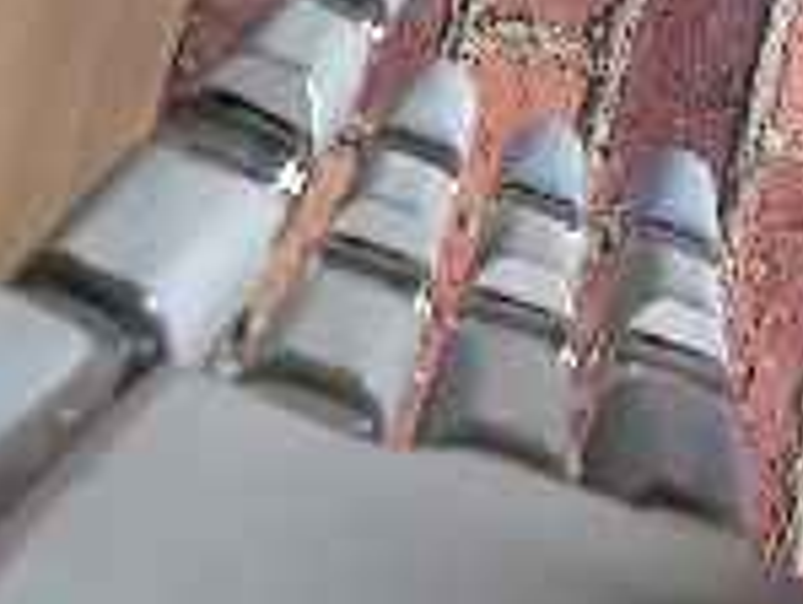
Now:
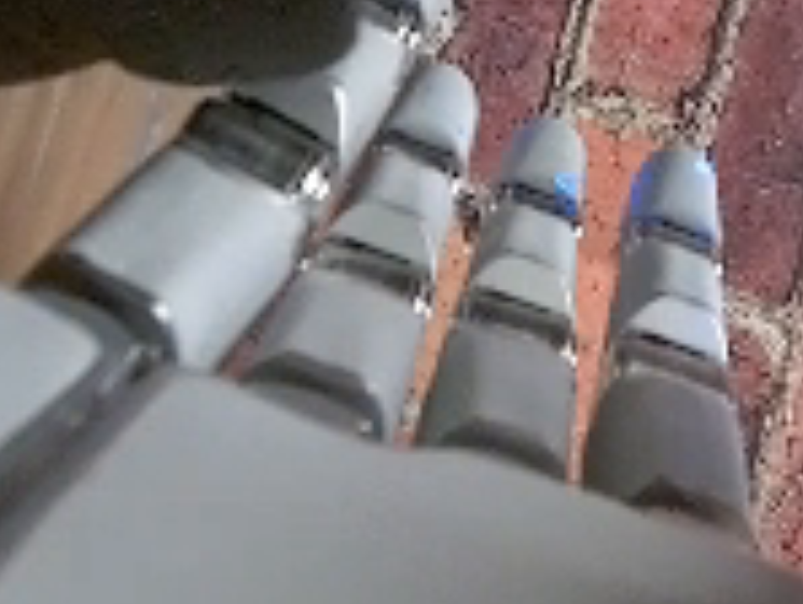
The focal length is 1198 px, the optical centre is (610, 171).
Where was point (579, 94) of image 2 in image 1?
[481, 22]
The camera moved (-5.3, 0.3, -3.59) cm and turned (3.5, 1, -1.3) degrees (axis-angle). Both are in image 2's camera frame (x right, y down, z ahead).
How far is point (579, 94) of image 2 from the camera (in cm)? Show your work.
In image 1: (481, 22)
Lens distortion: small, but non-square pixels can throw off triangulation
Estimated depth ≈ 58.2 cm
